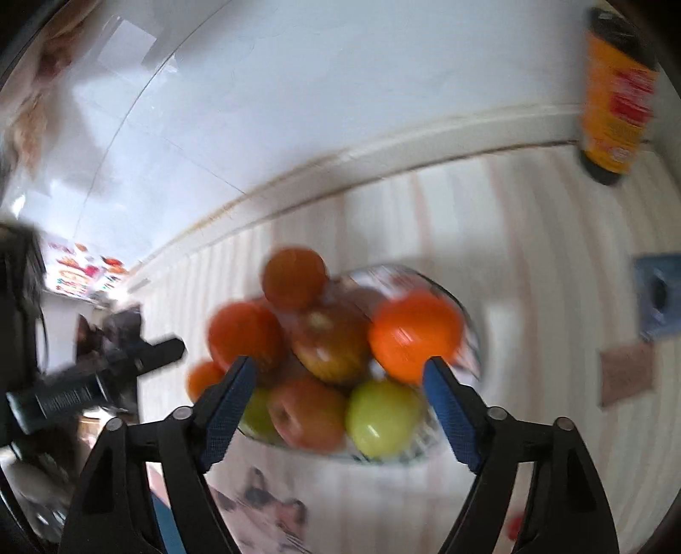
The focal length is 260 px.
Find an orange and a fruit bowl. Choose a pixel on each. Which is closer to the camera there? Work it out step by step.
Orange: pixel (415, 327), depth ≈ 15.2 cm
Fruit bowl: pixel (367, 287), depth ≈ 22.1 cm
Comparison: 15.2 < 22.1
Closer to the camera: orange
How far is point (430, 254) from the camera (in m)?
0.221
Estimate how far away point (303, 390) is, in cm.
18.0
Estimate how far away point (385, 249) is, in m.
0.244
